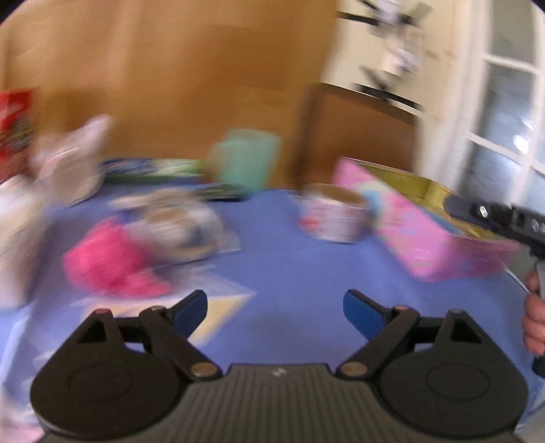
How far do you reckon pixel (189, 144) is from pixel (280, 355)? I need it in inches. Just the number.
16.6
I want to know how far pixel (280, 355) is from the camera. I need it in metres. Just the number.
0.161
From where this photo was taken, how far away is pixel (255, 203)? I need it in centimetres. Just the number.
38.0
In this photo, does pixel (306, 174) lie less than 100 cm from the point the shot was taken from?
yep
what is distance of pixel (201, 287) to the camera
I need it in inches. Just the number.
8.0
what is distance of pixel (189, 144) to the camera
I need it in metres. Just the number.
0.448
